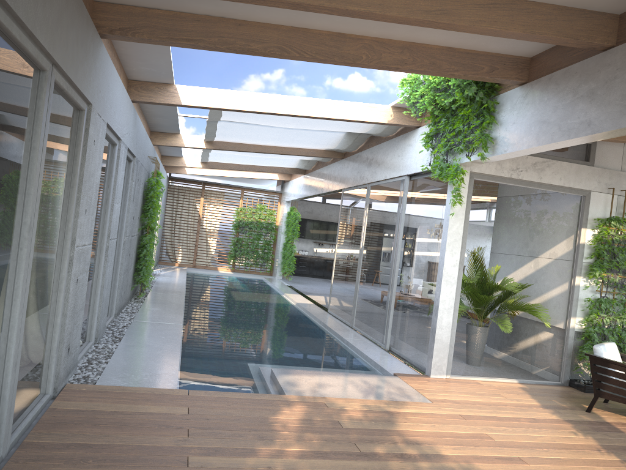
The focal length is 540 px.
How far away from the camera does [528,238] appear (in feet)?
23.5

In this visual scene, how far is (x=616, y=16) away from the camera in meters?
4.40

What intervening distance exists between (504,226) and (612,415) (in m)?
2.51

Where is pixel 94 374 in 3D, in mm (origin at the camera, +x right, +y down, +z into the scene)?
(-2152, 1376, 5338)

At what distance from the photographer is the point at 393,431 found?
469 cm

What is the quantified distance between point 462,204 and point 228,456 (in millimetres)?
4112

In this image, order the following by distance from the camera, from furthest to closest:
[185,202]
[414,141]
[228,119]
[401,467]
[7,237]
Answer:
[185,202] → [228,119] → [414,141] → [401,467] → [7,237]

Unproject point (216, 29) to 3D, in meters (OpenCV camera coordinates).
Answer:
(-0.87, -1.84, 4.86)

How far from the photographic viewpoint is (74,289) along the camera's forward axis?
15.8 feet

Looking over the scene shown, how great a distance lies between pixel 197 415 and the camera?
4.48 meters

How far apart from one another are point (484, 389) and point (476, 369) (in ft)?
1.66

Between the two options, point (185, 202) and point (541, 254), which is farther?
point (185, 202)

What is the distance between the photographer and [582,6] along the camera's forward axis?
14.1 feet

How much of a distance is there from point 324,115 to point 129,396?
15.4 ft

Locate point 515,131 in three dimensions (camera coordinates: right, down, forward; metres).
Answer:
(2.10, -1.08, 5.63)

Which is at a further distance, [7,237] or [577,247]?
[577,247]

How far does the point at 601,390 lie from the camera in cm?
605

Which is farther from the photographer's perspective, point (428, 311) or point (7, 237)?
point (428, 311)

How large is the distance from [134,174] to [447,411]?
18.8ft

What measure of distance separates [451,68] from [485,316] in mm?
3305

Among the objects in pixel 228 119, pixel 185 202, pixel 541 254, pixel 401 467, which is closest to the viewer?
pixel 401 467

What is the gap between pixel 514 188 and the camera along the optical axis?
7109 millimetres

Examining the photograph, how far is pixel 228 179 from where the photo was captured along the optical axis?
64.2ft
